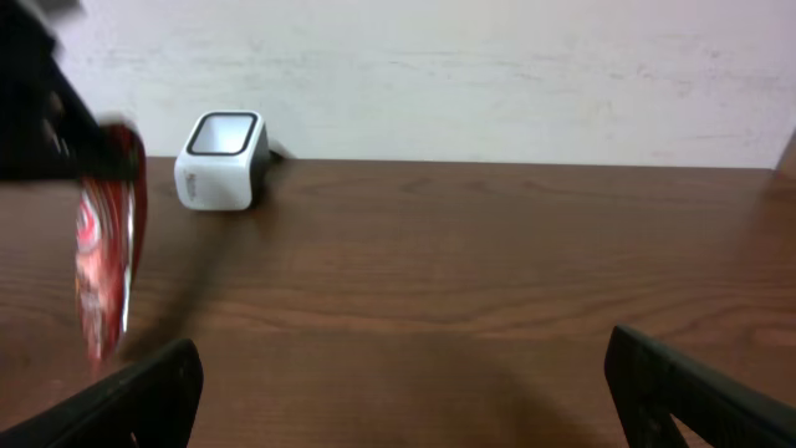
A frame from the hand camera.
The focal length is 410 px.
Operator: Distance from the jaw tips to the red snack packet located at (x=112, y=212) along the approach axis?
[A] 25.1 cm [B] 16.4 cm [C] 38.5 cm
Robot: [B] 16.4 cm
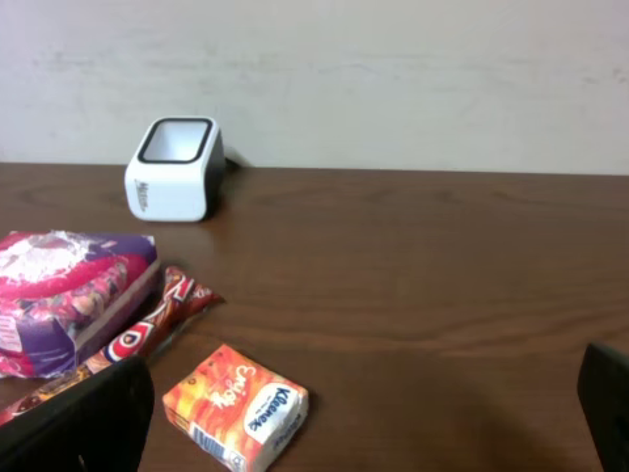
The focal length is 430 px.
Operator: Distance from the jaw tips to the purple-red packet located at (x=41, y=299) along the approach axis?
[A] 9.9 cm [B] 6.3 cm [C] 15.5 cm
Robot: [C] 15.5 cm
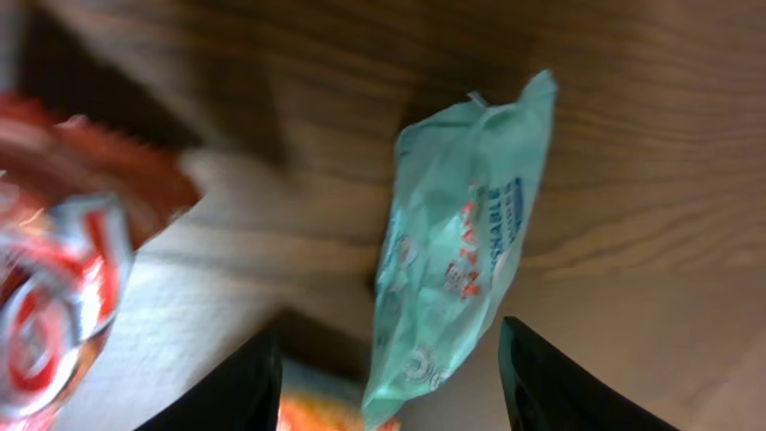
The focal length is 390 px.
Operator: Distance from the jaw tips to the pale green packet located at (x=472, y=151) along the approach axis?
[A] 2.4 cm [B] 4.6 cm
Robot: [B] 4.6 cm
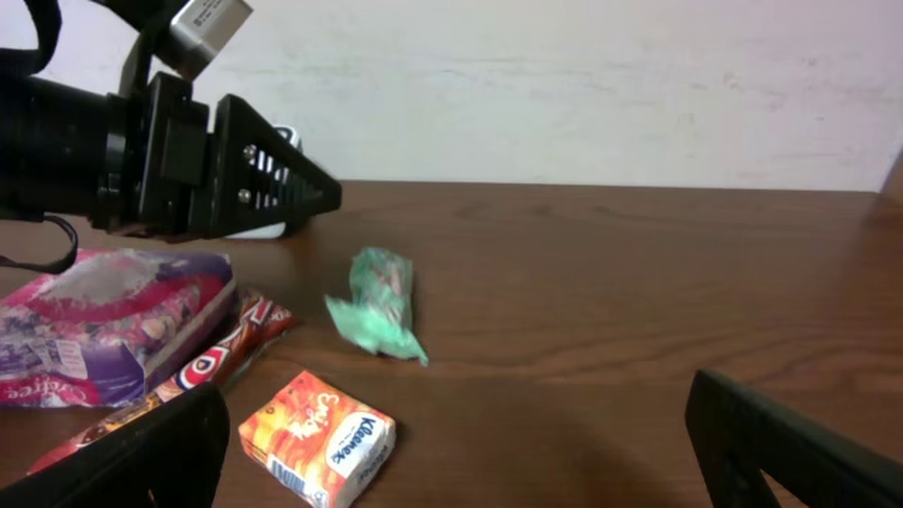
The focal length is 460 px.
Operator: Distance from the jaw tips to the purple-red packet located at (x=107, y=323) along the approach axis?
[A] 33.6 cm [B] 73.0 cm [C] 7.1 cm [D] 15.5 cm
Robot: [D] 15.5 cm
